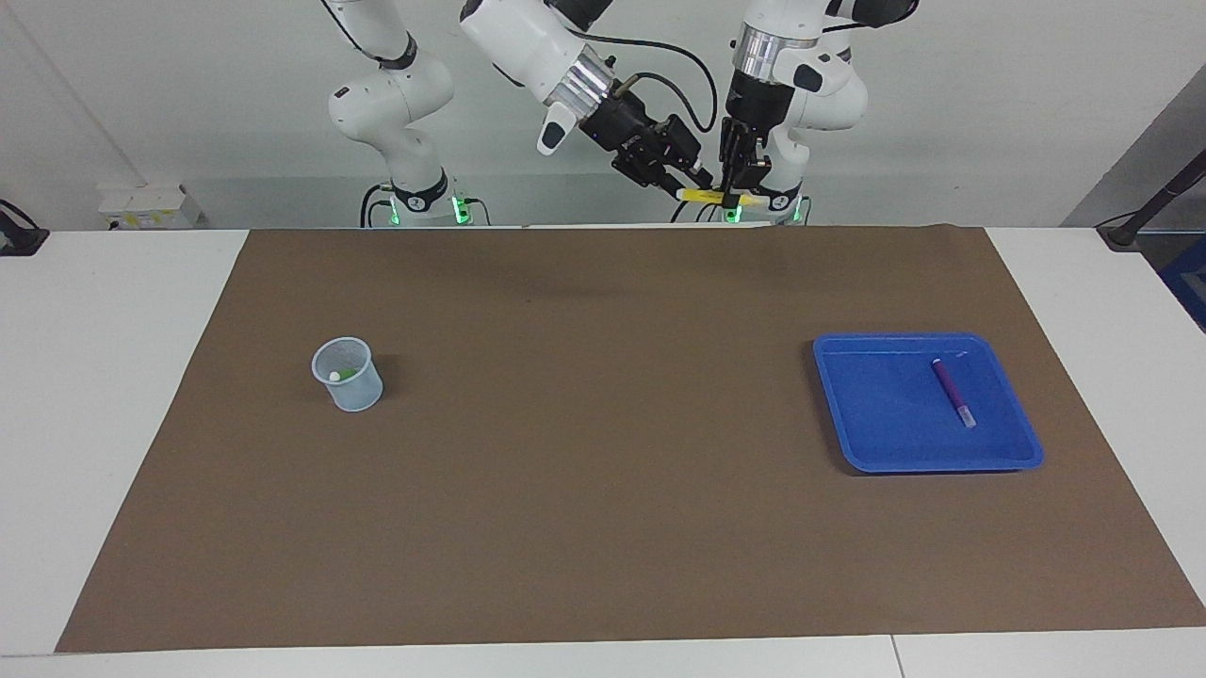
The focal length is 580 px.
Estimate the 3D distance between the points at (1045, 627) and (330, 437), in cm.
110.2
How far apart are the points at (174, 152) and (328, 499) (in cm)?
147.8
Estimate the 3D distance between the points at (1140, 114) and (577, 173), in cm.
178.2
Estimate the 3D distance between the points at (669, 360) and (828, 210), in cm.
134.2
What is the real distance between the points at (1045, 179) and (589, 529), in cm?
210.8
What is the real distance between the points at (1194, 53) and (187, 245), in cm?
268.5
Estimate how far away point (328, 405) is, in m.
0.980
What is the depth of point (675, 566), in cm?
84.4
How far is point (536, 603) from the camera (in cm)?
81.1
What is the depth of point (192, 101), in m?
1.625
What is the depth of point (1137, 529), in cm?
88.9
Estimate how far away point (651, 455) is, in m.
0.945
